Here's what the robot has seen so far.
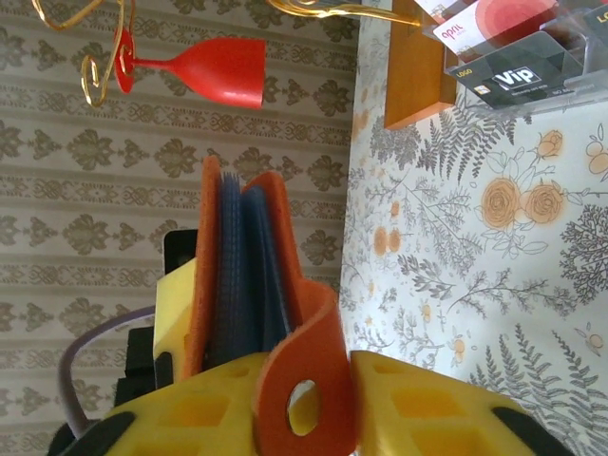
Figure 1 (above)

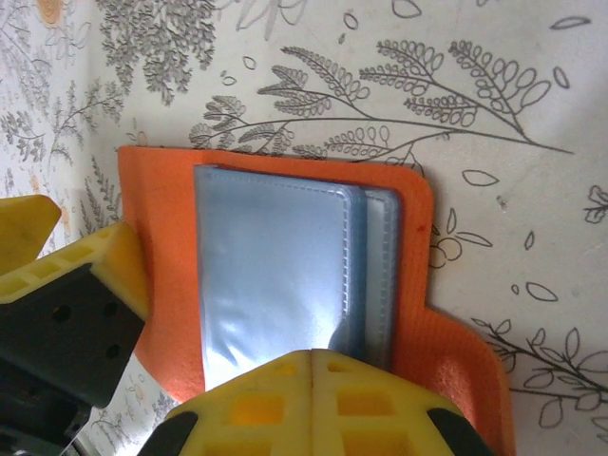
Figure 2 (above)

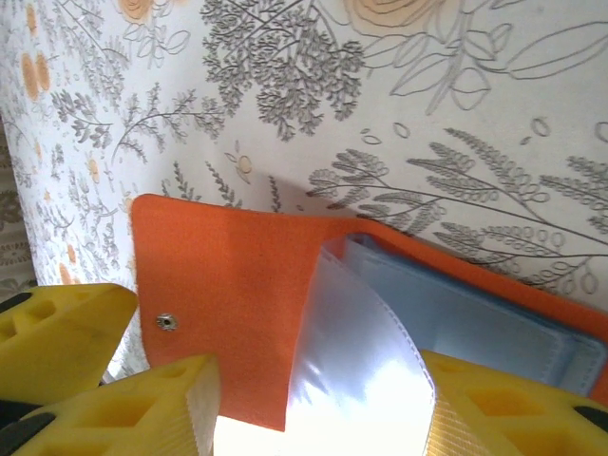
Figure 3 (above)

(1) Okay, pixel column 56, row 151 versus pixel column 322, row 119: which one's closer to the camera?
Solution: pixel column 322, row 119
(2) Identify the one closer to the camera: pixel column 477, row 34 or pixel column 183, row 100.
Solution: pixel column 477, row 34
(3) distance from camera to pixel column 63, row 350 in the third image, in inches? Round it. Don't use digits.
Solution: six inches
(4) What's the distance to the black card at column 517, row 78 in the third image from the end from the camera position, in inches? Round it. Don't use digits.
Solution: nine inches
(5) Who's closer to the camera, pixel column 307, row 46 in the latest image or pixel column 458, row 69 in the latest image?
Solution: pixel column 458, row 69 in the latest image
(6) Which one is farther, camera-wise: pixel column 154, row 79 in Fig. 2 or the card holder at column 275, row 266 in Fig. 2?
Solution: pixel column 154, row 79 in Fig. 2
